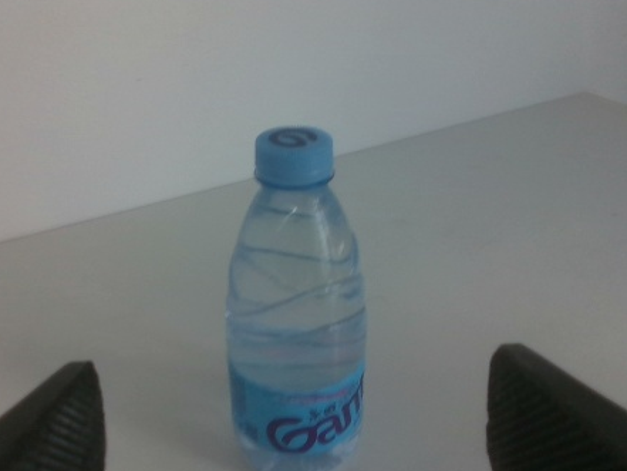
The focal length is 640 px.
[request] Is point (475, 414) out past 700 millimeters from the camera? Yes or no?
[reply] no
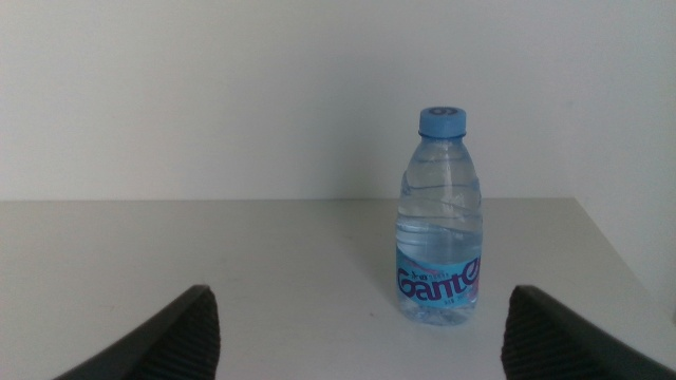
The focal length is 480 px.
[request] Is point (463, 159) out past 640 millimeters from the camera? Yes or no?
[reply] no
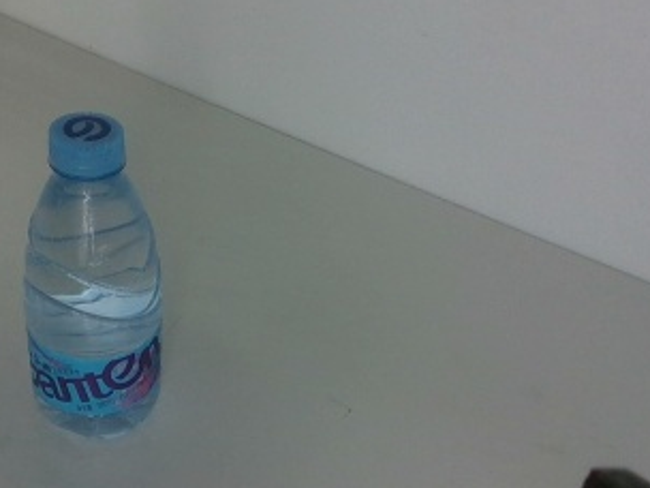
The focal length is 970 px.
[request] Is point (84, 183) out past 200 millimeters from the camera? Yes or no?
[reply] yes
